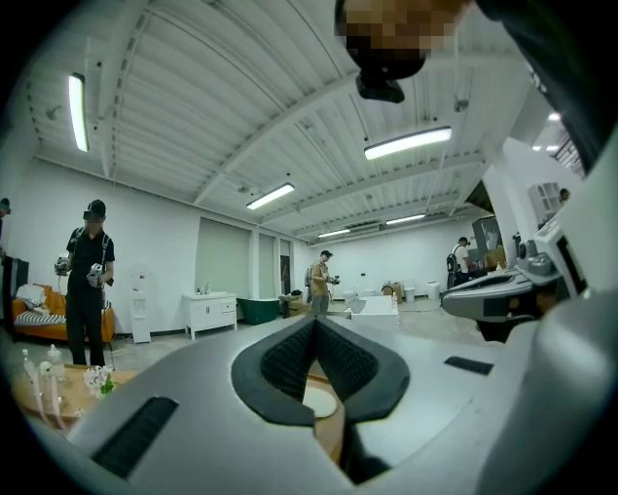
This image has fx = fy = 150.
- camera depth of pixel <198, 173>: 2.04 m.
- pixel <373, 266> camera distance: 5.09 m.
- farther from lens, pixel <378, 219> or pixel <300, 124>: Pixel <378, 219>.
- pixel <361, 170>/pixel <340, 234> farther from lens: Pixel <340, 234>.
